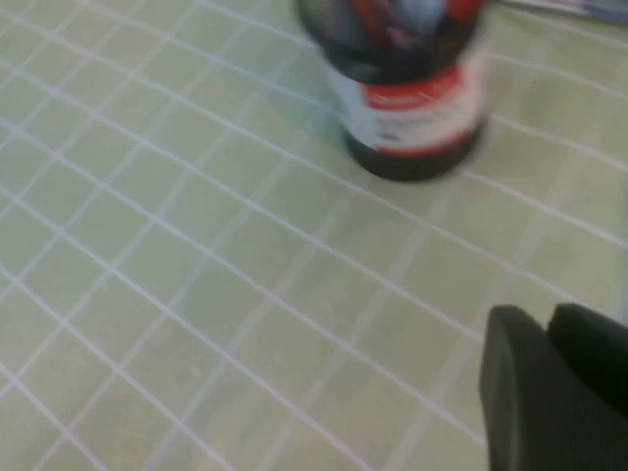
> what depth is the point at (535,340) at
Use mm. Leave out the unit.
97
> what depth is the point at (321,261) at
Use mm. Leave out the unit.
327
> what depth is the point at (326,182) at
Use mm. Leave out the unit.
351
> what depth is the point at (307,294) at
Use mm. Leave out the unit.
319
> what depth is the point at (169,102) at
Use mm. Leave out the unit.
408
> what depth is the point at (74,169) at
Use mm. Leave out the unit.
398
